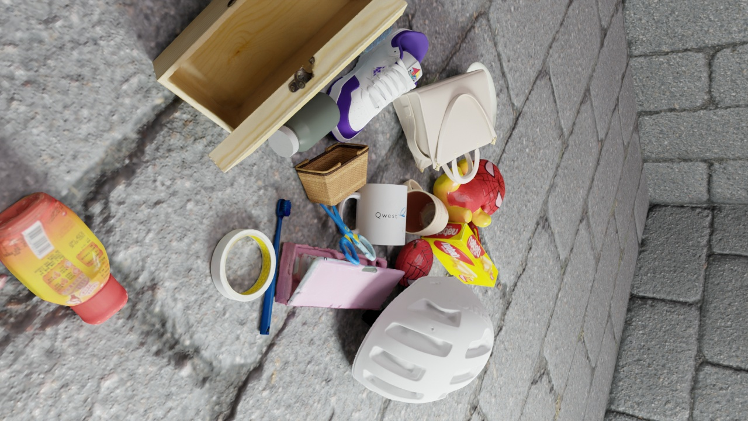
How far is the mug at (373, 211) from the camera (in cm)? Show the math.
Edge pixels: (339, 211), (406, 211)
Real span ≈ 11.1 cm
Apparent span = 406 - 339 = 67 px
Focal length ≈ 540 px
Depth = focal length * real span / apparent span = 540 * 11.1 / 67 = 89.5 cm
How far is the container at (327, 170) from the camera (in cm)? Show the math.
Edge pixels: (294, 168), (367, 168)
Real span ≈ 11.0 cm
Apparent span = 367 - 294 = 73 px
Depth = focal length * real span / apparent span = 540 * 11.0 / 73 = 81.4 cm
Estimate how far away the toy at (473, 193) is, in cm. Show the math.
Edge pixels: (432, 193), (505, 193)
Real span ≈ 15.4 cm
Apparent span = 505 - 432 = 73 px
Depth = focal length * real span / apparent span = 540 * 15.4 / 73 = 113.9 cm
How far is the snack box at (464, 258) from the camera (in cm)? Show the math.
Edge pixels: (448, 223), (482, 286)
Real span ≈ 14.9 cm
Apparent span = sqrt((482 - 448)^2 + (286 - 223)^2) = 72 px
Depth = focal length * real span / apparent span = 540 * 14.9 / 72 = 111.8 cm
